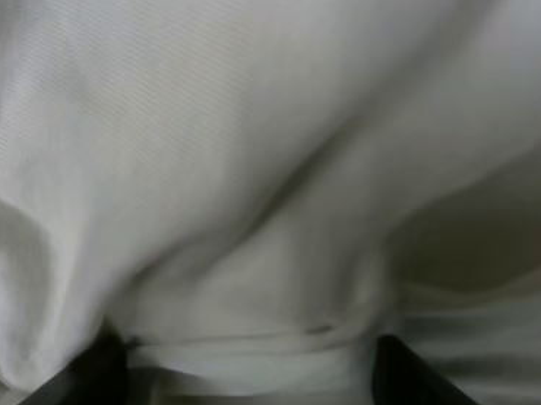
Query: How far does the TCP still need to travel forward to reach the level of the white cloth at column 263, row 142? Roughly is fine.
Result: around 0.01 meters
